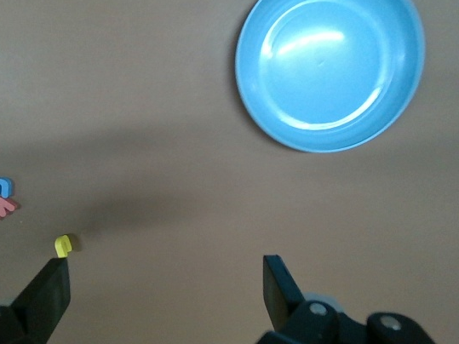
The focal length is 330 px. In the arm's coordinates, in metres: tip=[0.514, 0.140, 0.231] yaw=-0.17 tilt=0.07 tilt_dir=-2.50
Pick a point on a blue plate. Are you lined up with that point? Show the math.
Blue plate: pixel (331, 52)
Spot straight below the gripper: (186, 158)
Offset right in the picture ≈ 0.164 m
Offset up in the picture ≈ 0.120 m
Picture right, in the arm's axes = (cos(yaw), sin(yaw)) = (cos(-0.17), sin(-0.17)) = (0.986, -0.169)
Picture up, in the arm's axes = (-sin(yaw), cos(yaw)) = (0.169, 0.986)
Move = offset right × picture right + offset up × picture up = 0.164 × (0.986, -0.169) + 0.120 × (0.169, 0.986) = (0.182, 0.091) m
Target = tip + move = (0.514, 0.140) + (0.182, 0.091) = (0.696, 0.231) m
Length of the move = √(0.182² + 0.091²) = 0.203 m
Lined up (within 0.02 m)? 0.203 ≥ 0.02, so no
